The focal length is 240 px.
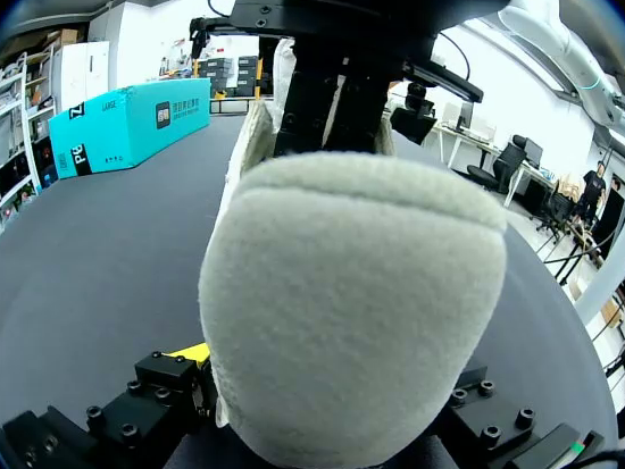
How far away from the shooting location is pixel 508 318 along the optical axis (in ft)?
0.505

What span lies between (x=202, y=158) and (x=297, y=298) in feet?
1.347

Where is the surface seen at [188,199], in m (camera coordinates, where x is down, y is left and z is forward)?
(-0.044, 0.146, 0.255)

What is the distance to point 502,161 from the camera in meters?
2.091

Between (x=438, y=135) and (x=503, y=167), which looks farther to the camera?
(x=438, y=135)

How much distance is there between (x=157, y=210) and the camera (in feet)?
0.756

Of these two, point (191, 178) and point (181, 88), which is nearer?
point (191, 178)

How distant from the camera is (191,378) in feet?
0.198

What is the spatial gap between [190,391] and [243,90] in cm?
290.2

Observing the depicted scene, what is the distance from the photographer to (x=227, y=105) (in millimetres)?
2694

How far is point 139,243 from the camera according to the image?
0.183m

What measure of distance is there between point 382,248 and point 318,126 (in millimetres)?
77

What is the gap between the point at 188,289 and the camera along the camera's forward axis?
0.498 feet

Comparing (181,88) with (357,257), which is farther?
(181,88)

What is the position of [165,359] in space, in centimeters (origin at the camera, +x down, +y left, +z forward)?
(4.1, 5.0, 6.1)

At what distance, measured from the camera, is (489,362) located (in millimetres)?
119

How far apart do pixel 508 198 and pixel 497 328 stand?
3.877 meters

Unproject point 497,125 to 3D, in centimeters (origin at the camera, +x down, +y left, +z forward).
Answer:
(-178.5, -287.3, 264.6)

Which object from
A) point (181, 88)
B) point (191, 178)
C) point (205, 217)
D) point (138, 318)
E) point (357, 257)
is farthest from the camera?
point (181, 88)

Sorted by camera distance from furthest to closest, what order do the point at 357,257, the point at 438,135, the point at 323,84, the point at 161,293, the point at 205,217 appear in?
the point at 438,135 > the point at 205,217 > the point at 161,293 > the point at 323,84 > the point at 357,257

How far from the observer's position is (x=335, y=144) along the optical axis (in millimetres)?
106

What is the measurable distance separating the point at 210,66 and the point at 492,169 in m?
3.835
